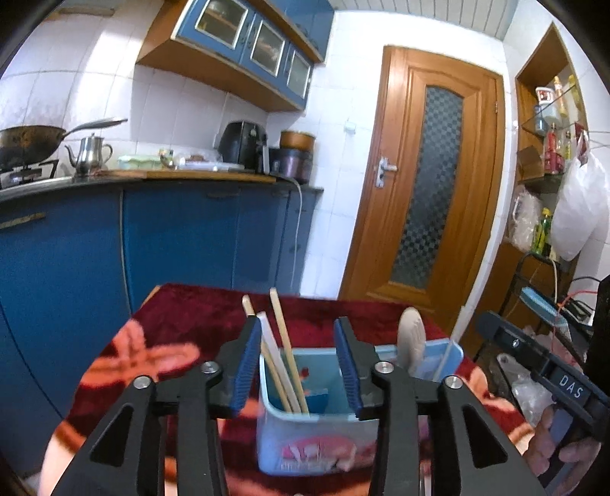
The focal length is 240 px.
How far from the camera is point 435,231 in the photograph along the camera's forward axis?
4.028 feet

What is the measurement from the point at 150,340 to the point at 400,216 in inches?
52.55

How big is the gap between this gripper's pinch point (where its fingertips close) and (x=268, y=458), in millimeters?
119

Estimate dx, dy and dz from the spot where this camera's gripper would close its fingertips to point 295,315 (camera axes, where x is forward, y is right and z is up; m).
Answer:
(0.264, -0.008, -0.058)

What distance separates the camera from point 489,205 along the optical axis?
3.443ft

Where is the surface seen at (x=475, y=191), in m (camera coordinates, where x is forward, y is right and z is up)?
(1.068, 1.042, 0.415)

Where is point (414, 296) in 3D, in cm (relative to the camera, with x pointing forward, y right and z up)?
(135.8, 72.5, -22.4)

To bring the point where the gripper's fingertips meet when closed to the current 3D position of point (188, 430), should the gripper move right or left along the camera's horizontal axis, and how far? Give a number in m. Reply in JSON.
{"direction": "left", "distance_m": 0.029}

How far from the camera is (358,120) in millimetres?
1282

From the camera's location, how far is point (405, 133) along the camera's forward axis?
1121 millimetres

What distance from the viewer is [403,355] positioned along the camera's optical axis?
0.174 metres

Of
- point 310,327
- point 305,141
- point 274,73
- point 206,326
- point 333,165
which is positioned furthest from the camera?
point 333,165

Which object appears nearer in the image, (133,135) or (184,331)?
(184,331)

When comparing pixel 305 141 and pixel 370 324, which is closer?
pixel 370 324

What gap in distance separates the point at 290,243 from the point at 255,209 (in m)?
0.446

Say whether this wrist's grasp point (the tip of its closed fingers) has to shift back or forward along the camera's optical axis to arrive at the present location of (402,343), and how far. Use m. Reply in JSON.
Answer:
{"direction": "forward", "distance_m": 0.044}

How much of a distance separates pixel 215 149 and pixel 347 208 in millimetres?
904

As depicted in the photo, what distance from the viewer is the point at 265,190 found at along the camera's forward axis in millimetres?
979

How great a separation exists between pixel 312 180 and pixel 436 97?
1.022m

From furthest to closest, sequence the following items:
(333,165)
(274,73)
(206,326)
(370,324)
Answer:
1. (333,165)
2. (274,73)
3. (370,324)
4. (206,326)

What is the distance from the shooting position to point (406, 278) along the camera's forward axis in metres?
1.363

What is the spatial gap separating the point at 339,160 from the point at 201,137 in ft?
2.826

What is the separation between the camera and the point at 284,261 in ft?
4.480

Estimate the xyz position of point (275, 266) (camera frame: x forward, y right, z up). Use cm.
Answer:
(128.1, -13.5, -2.9)

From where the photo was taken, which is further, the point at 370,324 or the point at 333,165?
the point at 333,165

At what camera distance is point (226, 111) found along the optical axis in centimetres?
116.4

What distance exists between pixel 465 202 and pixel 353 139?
79.9 centimetres
